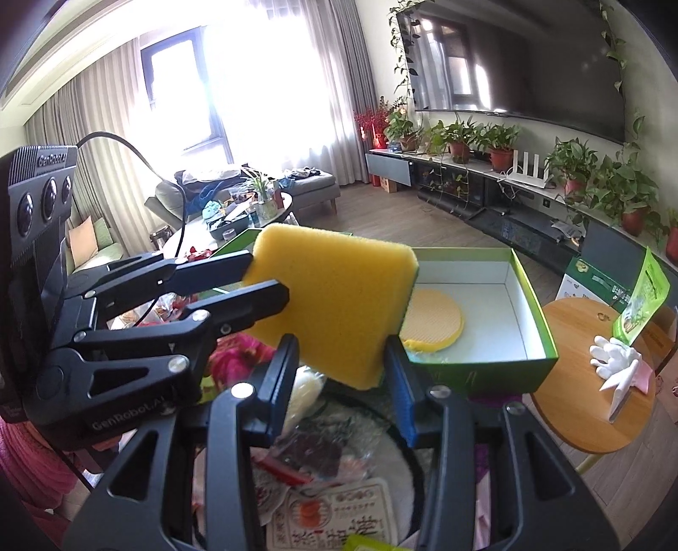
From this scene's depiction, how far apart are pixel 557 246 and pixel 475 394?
121.8 cm

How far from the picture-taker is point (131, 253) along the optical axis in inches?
82.15

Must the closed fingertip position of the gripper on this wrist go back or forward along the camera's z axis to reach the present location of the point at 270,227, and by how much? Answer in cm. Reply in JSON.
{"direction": "forward", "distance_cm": 2.2}

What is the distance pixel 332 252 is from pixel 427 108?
2.163 m

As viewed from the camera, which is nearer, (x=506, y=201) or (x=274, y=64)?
(x=506, y=201)

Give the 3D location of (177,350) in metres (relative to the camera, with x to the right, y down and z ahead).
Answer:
(-0.061, 0.028, 0.080)

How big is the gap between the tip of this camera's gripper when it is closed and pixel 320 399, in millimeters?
176

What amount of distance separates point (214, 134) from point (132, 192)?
102.1 cm

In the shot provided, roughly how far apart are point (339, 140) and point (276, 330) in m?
2.737

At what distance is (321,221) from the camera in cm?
205.8

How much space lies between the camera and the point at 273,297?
12.1cm

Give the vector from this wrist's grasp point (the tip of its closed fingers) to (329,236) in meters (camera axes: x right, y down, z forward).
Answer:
(-0.007, -0.057, 0.002)

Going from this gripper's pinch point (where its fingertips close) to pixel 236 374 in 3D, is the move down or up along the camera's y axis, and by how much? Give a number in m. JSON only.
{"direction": "down", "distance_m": 0.056}

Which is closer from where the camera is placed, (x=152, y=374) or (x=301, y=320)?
(x=152, y=374)

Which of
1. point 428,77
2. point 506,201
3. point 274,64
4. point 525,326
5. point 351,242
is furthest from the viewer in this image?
point 274,64

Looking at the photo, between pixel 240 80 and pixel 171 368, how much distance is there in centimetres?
277.0

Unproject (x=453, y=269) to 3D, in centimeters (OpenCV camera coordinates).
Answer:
(17.6, -1.0, 38.2)

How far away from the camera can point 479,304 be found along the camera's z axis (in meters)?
0.349

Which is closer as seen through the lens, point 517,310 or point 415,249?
point 517,310

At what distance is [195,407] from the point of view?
68 millimetres

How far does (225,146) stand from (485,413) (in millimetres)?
2753

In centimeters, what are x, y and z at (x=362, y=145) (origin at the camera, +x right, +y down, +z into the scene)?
(21.8, -134.9, 245.1)

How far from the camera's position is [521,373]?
198mm

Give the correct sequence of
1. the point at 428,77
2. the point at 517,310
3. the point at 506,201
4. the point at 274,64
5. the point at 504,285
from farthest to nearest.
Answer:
the point at 274,64 → the point at 428,77 → the point at 506,201 → the point at 504,285 → the point at 517,310

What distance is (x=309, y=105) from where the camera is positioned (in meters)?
2.219

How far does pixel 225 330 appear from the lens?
0.335 feet

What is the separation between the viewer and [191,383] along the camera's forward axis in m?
0.069
